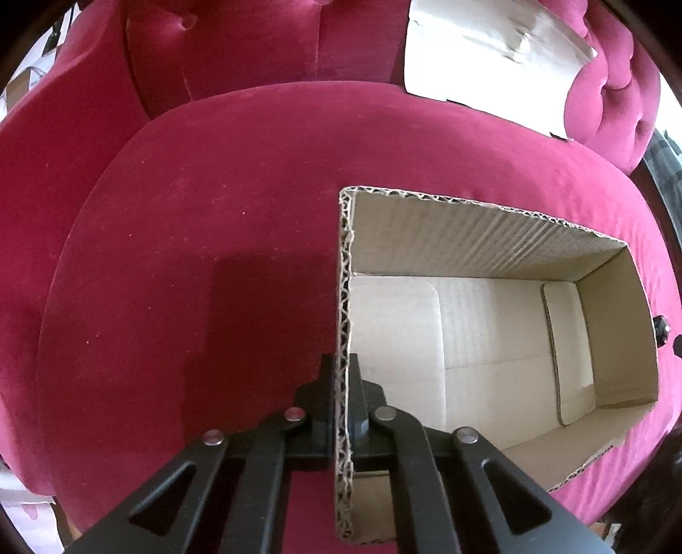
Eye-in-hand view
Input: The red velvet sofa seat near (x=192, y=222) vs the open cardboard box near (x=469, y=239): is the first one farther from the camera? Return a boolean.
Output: true
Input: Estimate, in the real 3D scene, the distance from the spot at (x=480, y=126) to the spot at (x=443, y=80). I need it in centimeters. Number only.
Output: 8.6
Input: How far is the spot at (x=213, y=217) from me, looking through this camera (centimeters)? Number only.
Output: 16.3
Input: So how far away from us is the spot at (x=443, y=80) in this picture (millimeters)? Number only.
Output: 231
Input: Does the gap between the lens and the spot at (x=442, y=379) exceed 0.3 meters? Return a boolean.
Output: false
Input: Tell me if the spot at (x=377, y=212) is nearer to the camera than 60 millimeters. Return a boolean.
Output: false
